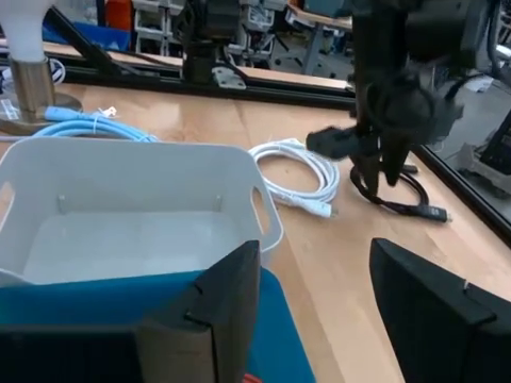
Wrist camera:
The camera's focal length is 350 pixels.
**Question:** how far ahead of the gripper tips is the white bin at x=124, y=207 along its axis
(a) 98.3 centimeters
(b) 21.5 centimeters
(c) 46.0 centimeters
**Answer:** b

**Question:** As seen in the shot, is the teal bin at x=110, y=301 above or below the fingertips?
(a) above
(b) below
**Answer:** b

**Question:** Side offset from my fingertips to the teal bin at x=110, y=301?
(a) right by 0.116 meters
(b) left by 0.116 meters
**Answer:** b

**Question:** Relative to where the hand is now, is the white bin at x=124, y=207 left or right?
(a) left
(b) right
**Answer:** a

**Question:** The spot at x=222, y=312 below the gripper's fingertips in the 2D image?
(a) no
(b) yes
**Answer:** b

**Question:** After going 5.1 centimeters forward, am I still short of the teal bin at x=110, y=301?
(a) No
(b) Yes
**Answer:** b

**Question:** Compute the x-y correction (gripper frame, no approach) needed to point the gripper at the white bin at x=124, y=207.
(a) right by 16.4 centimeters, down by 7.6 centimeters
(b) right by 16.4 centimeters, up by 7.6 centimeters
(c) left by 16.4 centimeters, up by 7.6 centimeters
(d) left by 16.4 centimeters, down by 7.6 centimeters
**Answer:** d

